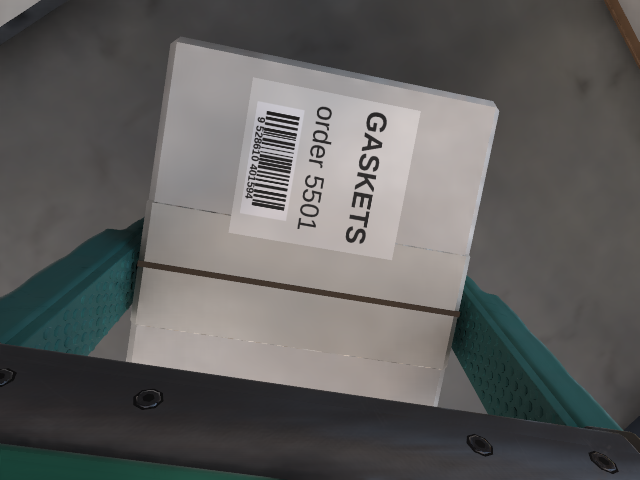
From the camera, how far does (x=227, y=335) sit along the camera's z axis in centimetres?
14.6

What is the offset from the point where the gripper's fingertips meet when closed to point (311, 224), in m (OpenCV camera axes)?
(0.004, -0.011, -0.064)

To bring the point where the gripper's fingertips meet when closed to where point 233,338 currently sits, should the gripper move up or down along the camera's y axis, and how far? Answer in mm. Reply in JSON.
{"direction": "down", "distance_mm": 31}

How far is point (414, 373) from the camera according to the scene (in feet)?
0.500

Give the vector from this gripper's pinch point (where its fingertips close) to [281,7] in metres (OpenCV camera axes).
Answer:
(-0.024, -0.195, 0.118)

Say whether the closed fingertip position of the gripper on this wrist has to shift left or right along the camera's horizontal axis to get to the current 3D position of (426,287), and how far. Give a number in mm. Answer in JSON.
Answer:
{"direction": "right", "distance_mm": 47}

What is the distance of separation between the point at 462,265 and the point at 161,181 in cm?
11.3

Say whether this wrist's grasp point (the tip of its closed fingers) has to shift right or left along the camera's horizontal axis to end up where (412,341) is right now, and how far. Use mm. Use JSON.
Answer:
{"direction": "right", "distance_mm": 42}

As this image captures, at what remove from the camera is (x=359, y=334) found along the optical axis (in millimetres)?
149

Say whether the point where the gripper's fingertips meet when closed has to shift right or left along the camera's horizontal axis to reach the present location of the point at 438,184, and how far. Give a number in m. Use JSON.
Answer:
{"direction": "right", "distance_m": 0.050}

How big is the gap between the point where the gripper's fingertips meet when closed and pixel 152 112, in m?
0.207

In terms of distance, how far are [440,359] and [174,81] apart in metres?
0.139

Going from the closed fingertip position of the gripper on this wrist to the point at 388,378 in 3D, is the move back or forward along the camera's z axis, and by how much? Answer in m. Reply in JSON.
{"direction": "back", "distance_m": 0.056}

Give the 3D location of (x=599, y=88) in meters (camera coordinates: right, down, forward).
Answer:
(0.245, -0.133, 0.350)

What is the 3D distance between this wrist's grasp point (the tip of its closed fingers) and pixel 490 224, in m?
0.217

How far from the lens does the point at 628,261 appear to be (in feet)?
1.206

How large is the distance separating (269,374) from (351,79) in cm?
11.1

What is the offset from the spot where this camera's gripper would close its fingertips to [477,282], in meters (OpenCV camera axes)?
(0.149, 0.033, 0.152)

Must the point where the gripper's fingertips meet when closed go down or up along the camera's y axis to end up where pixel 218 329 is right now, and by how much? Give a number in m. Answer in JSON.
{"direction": "down", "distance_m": 0.027}

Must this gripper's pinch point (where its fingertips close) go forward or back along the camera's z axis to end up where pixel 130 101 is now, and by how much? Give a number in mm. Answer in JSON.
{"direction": "forward", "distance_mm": 117}
